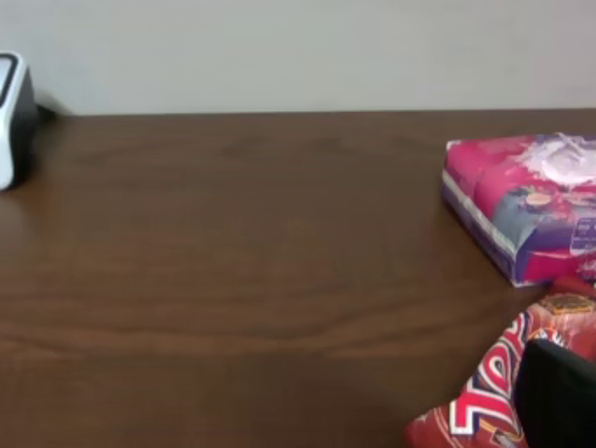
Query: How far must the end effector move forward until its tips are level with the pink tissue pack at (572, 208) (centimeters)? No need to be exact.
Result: The pink tissue pack at (572, 208) is 24 centimeters ahead.
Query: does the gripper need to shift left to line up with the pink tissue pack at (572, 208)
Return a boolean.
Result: False
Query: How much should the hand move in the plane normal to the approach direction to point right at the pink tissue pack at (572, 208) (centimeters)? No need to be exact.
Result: In the gripper's own frame, pointing the fingers straight at the pink tissue pack at (572, 208) calls for a shift of 22 centimeters to the right and 8 centimeters down.
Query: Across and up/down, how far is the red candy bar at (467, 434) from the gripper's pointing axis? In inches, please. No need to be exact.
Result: To center the red candy bar at (467, 434) on the tool axis, the gripper moves 4 inches to the right and 5 inches down.
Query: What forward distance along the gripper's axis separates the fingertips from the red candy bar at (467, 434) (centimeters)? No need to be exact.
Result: Roughly 11 centimeters ahead of the tips.
